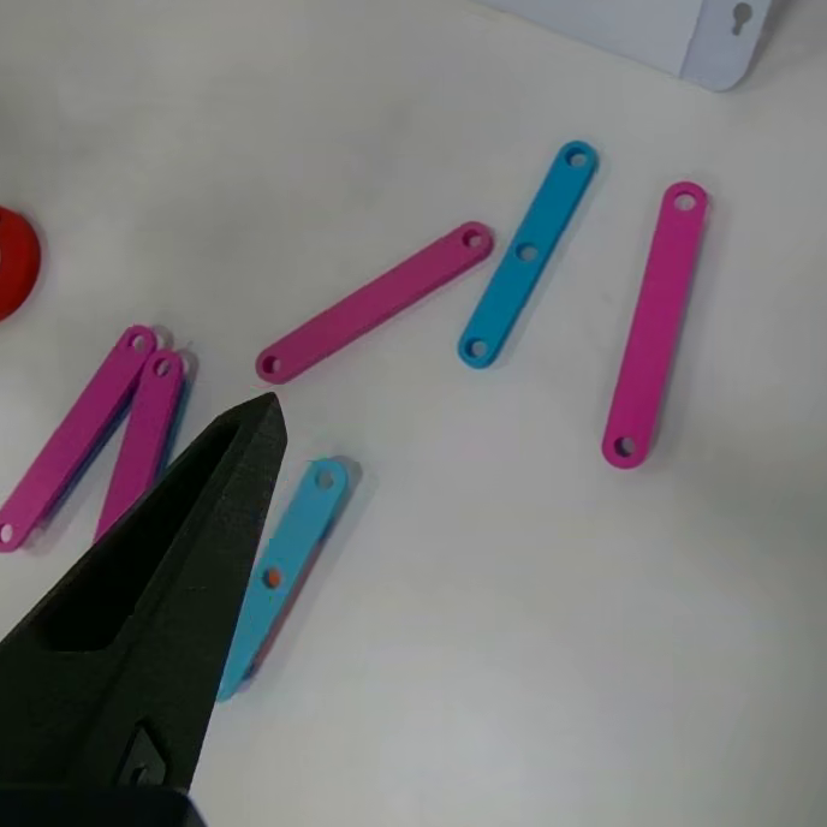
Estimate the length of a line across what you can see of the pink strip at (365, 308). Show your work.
Real size ≈ 13.2 cm
Edge pixels: (259, 375), (490, 231)
Size in pixels = √((490 - 259)² + (375 - 231)²) = 272 px
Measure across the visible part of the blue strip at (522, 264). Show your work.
Real size ≈ 11.9 cm
Edge pixels: (469, 365), (586, 145)
Size in pixels = √((586 - 469)² + (365 - 145)²) = 249 px
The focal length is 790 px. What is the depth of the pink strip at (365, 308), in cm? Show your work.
Distance = focal length × real size / size in pixels = 790 × 13.2 / 272 = 38.3 cm
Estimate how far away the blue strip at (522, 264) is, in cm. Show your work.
Distance = focal length × real size / size in pixels = 790 × 11.9 / 249 = 37.8 cm
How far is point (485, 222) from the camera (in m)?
0.38
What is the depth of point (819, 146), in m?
0.36
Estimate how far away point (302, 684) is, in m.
0.35
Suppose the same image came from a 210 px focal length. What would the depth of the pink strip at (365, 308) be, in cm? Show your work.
Distance = focal length × real size / size in pixels = 210 × 13.2 / 272 = 10.2 cm
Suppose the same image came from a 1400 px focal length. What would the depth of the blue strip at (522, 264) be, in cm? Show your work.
Distance = focal length × real size / size in pixels = 1400 × 11.9 / 249 = 66.9 cm
